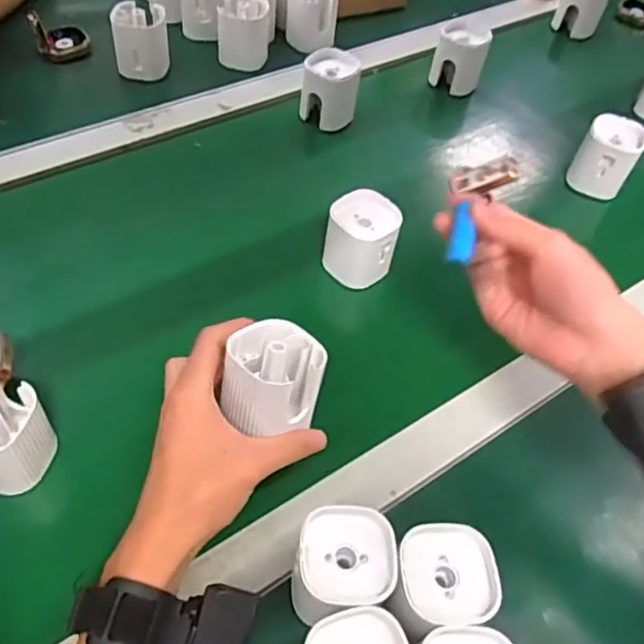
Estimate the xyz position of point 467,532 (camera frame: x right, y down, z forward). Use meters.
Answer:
(0.085, 0.123, 0.372)

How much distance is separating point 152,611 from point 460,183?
33.3 centimetres

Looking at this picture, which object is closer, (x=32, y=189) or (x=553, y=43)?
(x=32, y=189)

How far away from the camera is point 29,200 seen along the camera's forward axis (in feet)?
2.07

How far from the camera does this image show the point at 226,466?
362 mm

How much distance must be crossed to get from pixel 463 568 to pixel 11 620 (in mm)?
279

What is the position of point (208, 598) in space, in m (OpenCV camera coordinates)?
(-0.060, 0.147, 0.335)

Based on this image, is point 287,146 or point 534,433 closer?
point 534,433

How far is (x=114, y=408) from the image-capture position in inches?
25.21

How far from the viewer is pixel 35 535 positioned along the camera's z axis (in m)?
0.44

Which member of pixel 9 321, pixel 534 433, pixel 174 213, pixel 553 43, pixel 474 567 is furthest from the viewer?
pixel 553 43

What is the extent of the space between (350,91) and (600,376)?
1.481ft

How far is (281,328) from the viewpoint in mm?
408

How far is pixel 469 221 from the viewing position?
1.326 ft

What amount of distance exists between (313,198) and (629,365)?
0.44 metres

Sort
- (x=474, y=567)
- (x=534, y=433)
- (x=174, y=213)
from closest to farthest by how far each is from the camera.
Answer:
(x=474, y=567), (x=534, y=433), (x=174, y=213)

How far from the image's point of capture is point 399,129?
0.77 meters

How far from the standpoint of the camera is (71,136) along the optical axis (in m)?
0.65

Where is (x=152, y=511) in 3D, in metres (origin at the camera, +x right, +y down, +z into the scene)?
(-0.094, 0.105, 0.347)

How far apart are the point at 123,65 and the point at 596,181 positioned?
1.747 ft

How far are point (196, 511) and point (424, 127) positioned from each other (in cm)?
59.5

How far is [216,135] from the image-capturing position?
0.69 meters

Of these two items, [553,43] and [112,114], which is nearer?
[112,114]
